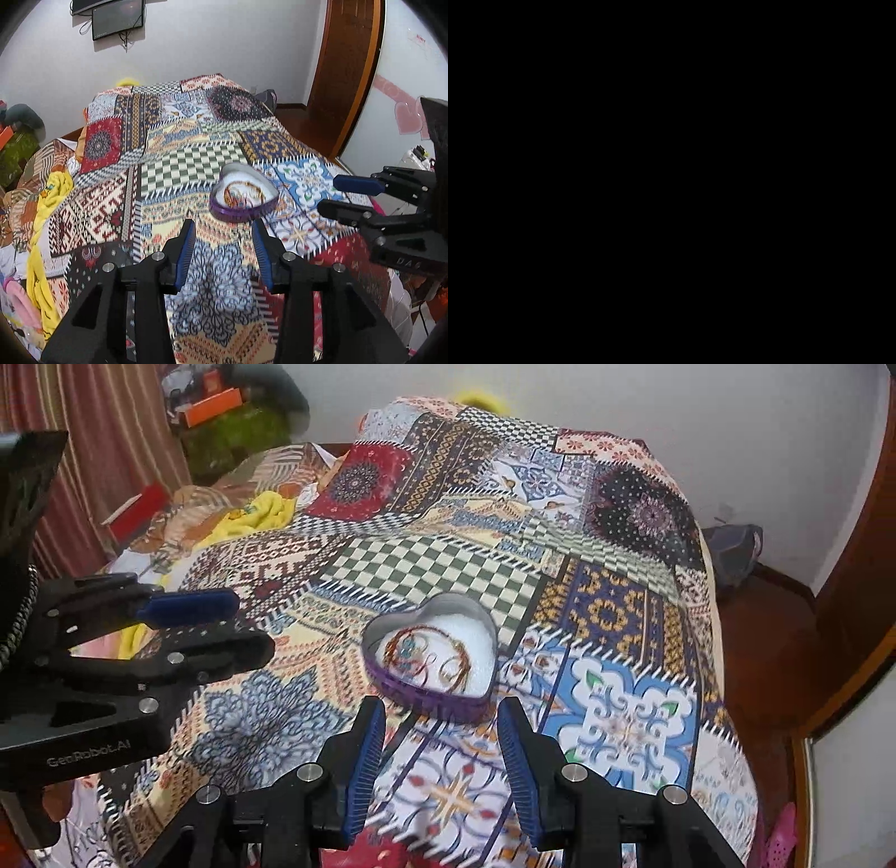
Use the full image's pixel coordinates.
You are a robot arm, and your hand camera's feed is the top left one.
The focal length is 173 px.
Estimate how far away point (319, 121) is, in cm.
181.4
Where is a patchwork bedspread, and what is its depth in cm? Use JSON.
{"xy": [174, 167], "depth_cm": 29.7}
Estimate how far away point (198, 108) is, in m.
0.626
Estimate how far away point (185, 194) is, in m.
0.264
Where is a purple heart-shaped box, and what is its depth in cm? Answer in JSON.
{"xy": [243, 209], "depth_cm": 21.8}
